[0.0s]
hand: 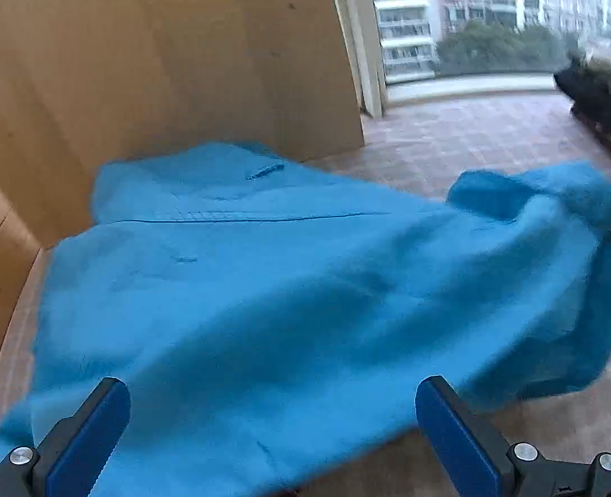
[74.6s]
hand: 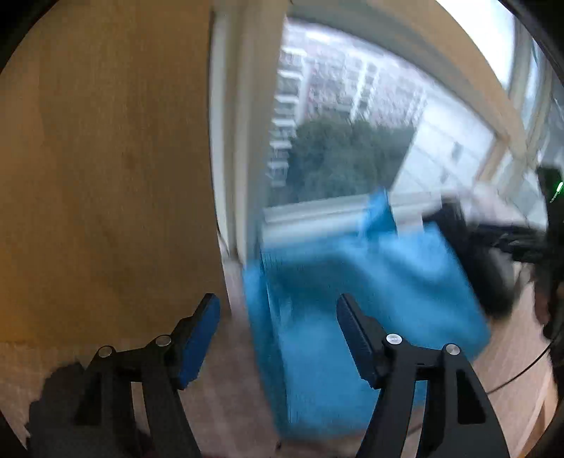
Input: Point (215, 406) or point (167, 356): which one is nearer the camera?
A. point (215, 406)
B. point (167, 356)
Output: B. point (167, 356)
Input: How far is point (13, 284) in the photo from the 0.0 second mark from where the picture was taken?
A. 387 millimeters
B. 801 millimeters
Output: A. 387 millimeters
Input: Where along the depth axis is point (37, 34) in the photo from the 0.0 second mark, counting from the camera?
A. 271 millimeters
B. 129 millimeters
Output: A. 271 millimeters
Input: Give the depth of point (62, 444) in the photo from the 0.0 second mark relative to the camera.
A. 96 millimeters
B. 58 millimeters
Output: B. 58 millimeters
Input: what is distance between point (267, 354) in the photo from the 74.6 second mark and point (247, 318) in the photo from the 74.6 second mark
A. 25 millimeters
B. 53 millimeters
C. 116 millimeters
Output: B. 53 millimeters
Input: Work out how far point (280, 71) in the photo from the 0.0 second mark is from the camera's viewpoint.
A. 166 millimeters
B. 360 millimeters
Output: B. 360 millimeters
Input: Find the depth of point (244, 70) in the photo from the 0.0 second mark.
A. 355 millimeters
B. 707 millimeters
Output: A. 355 millimeters
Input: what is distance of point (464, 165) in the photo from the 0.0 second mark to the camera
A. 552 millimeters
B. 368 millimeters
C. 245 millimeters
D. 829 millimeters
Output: B. 368 millimeters
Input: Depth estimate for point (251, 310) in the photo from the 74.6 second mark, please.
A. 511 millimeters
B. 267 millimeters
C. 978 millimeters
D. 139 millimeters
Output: B. 267 millimeters
